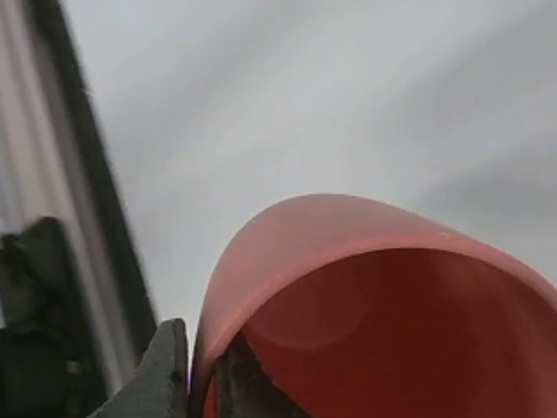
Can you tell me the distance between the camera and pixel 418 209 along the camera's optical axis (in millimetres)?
307

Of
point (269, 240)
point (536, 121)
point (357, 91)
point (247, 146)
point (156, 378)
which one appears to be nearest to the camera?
point (156, 378)

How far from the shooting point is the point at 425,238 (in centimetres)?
11.4

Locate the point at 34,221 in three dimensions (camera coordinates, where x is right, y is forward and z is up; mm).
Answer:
(-160, 435, -8)

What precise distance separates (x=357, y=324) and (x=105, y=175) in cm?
26.9

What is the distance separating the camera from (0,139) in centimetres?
46.6

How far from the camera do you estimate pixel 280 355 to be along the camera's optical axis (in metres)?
0.19

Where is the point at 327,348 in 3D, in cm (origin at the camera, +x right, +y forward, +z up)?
(1.4, 19.4, -4.0)

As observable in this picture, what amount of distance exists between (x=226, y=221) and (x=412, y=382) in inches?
7.93

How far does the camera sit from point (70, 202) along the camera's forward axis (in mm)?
422

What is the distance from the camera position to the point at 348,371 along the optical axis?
187mm

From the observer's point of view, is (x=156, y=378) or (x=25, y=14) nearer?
(x=156, y=378)

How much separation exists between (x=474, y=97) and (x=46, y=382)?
0.870 feet

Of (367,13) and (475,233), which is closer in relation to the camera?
(475,233)

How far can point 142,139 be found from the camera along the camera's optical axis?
40.1cm

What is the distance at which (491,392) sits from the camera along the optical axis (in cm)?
15.5

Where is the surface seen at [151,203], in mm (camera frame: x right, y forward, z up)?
(-74, 392, 3)

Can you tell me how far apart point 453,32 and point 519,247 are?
97 millimetres

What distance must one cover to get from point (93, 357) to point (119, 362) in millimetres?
19

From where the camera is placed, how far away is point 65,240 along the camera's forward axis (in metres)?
0.42

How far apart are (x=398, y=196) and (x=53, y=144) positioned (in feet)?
0.78

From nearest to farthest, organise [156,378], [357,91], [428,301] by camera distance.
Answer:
[156,378]
[428,301]
[357,91]
